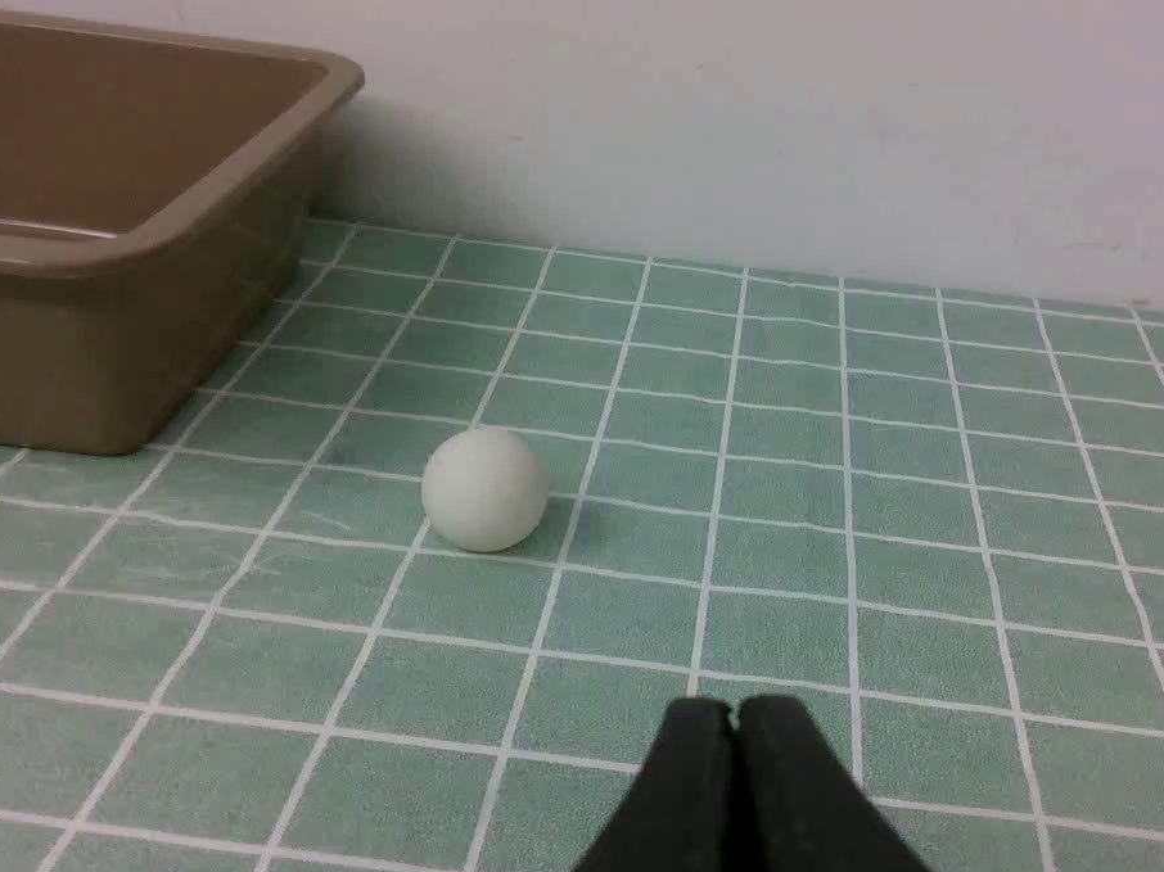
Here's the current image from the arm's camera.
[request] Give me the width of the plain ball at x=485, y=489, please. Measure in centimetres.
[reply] 4 cm.
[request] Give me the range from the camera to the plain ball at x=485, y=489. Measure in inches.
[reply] 14 in.
